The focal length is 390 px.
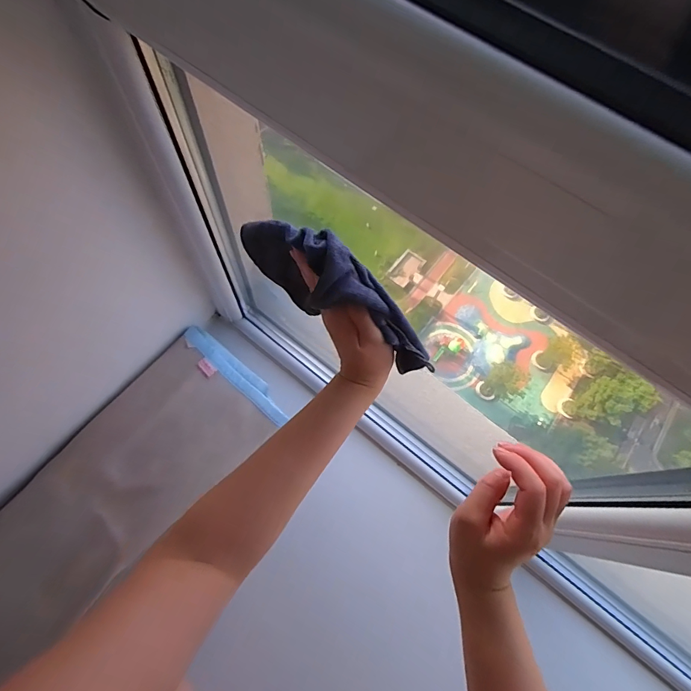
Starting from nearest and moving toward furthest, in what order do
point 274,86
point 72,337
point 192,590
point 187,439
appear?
point 274,86
point 192,590
point 72,337
point 187,439

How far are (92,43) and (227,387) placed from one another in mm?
490

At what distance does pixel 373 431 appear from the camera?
0.702 meters

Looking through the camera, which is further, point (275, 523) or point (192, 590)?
point (275, 523)

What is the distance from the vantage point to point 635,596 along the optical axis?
0.915 metres

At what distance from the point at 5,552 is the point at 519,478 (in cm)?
71.8

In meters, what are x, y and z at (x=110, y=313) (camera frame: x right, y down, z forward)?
(-0.343, -0.047, 0.569)

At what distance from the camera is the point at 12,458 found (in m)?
0.534

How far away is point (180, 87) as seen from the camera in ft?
1.183

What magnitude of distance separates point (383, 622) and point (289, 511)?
16.14 inches

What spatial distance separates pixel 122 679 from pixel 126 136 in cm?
47.6

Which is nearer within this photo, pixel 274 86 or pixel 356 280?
pixel 274 86

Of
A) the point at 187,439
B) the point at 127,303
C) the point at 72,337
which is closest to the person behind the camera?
the point at 72,337

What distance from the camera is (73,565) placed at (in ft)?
1.895

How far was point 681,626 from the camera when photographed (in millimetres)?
835

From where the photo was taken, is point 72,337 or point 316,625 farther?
point 316,625

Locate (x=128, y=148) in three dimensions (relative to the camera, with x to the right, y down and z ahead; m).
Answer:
(-0.240, -0.218, 0.431)

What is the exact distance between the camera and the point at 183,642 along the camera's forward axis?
29.1 centimetres

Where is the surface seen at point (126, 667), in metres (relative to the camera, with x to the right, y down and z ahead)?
(-0.143, 0.211, 0.255)

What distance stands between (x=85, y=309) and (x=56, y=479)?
0.293 m

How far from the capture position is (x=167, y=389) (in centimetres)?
67.0

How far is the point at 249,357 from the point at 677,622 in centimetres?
108.4

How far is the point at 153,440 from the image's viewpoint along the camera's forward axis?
0.652 metres
